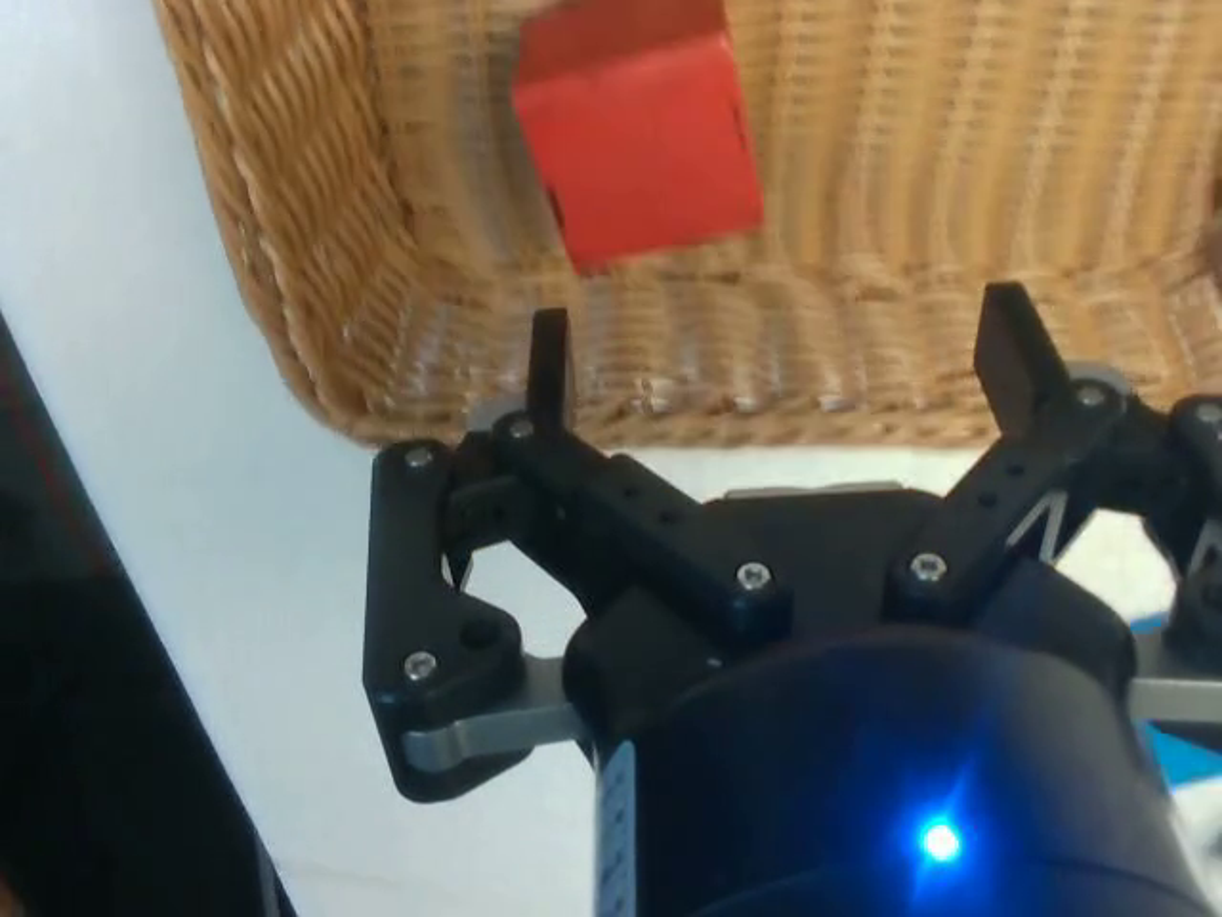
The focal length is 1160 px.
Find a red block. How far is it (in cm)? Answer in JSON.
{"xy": [625, 85], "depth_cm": 25.8}
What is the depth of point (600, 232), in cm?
28.3
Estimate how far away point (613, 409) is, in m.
0.338
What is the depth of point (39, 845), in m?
1.611
